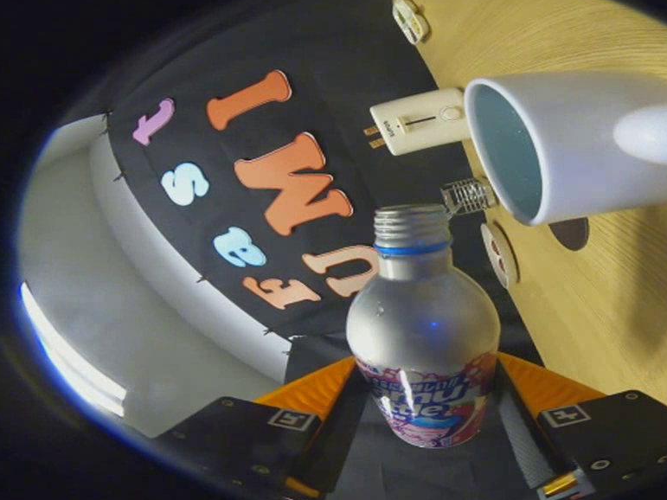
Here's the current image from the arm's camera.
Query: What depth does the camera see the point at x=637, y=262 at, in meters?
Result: Around 0.113 meters
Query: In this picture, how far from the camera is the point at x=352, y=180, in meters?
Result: Around 0.881 meters
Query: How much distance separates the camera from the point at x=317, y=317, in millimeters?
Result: Around 1525 millimeters
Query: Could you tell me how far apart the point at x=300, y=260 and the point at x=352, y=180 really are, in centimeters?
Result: Around 46.9 centimeters
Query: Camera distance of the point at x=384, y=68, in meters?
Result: Around 0.599 meters
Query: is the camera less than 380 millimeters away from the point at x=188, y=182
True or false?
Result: False
